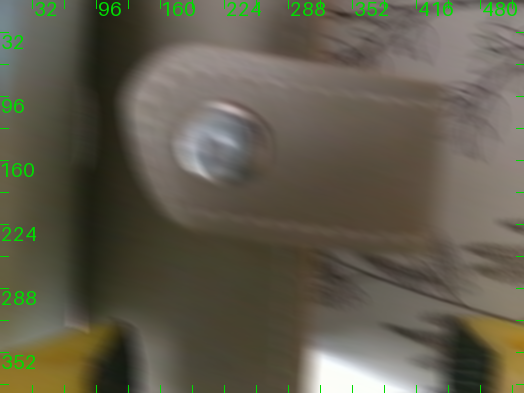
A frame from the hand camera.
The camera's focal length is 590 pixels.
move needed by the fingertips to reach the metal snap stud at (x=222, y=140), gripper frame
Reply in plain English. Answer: Move 0.3 inches to the left, 1.6 inches up and 0.4 inches back.
